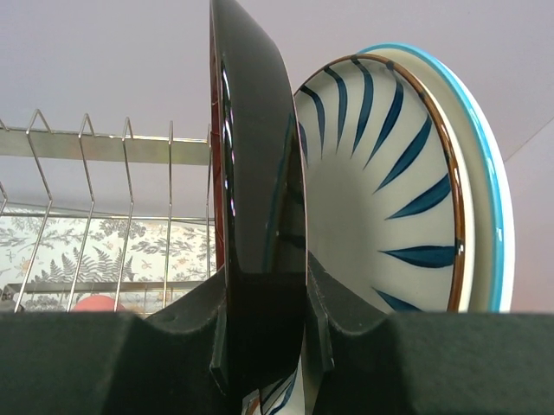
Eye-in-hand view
Taken left-right from the claw, the blue-striped plate at (385, 198) is located 4.9 cm to the right.
From the lens, the blue-striped plate at (385, 198) is about 14.9 cm away.
